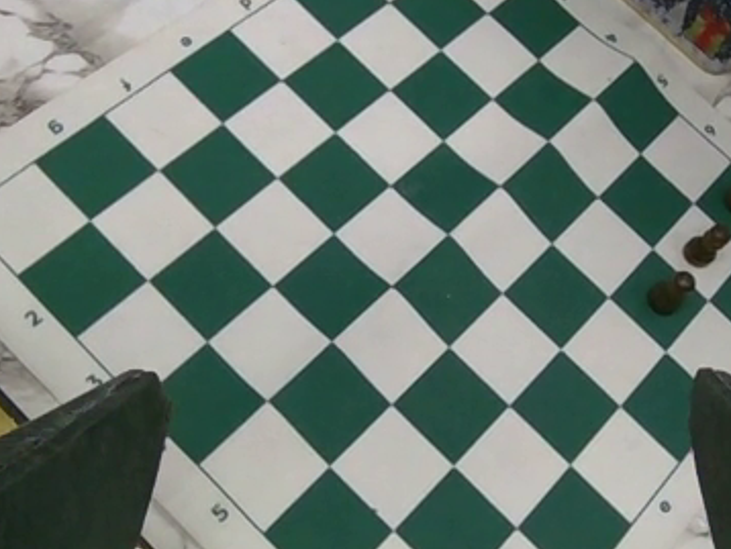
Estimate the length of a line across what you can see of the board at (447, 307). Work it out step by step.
True size ~ 33.3 cm
Edges: (172, 25), (674, 541)
Size in the image = sqrt((674 - 172)**2 + (541 - 25)**2) = 720 px
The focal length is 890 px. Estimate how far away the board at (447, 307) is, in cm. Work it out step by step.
Depth = focal length * true size / size in the image = 890 * 33.3 / 720 = 41.2 cm
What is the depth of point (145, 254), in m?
0.379
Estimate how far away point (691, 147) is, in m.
0.464
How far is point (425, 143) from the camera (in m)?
0.428
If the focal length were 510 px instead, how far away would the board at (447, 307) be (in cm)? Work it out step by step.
Depth = focal length * true size / size in the image = 510 * 33.3 / 720 = 23.6 cm
